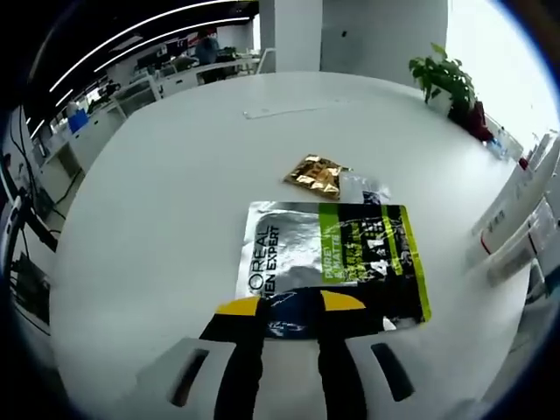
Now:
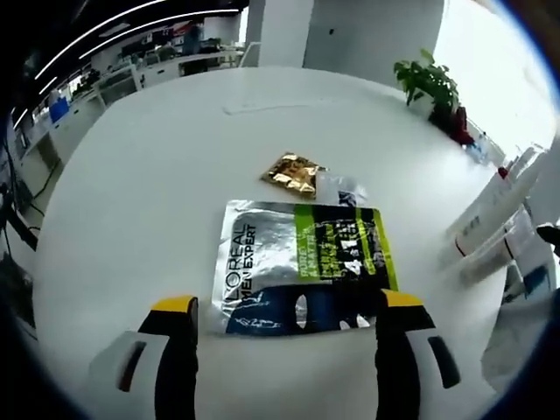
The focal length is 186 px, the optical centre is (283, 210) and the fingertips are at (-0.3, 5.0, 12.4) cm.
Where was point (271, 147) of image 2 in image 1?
[293, 149]
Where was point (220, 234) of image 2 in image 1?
[244, 236]
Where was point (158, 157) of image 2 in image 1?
[179, 162]
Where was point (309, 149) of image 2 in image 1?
[330, 150]
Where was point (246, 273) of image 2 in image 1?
[269, 274]
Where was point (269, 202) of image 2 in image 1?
[293, 202]
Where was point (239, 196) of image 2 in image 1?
[262, 198]
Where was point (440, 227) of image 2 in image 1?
[465, 224]
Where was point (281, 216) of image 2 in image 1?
[305, 216]
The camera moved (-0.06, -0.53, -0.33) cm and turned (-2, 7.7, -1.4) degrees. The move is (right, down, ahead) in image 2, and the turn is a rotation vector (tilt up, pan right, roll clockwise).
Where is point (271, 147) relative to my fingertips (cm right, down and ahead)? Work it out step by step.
Same point in image 1: (293, 149)
Lens distortion: small
Without the rotation = (293, 149) rotated by (2, -7.7, 1.4) degrees = (270, 142)
Shift in y = 142 - 147 = -5 px, too small to triangulate
Depth ~ 24.6 cm
Right of the camera ~ -1.7 cm
Down from the camera ~ -8.7 cm
From the fingertips = (right, down, depth) - fingertips = (-1.7, -8.7, 24.6) - (-0.3, 5.0, 12.4) = (-1.4, -13.7, 12.2) cm
Would closing now pinch that exact spot? no
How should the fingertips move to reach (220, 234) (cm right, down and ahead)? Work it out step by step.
Same point in image 1: (244, 236)
Lens distortion: small
Without the rotation = (244, 236) rotated by (2, -7.7, 1.4) degrees = (217, 229)
Shift in y = 229 - 234 = -5 px, too small to triangulate
Depth ~ 15.7 cm
Right of the camera ~ -5.6 cm
Down from the camera ~ 2.1 cm
From the fingertips = (right, down, depth) - fingertips = (-5.6, 2.1, 15.7) - (-0.3, 5.0, 12.4) = (-5.3, -2.9, 3.3) cm
Would closing now pinch that exact spot? no
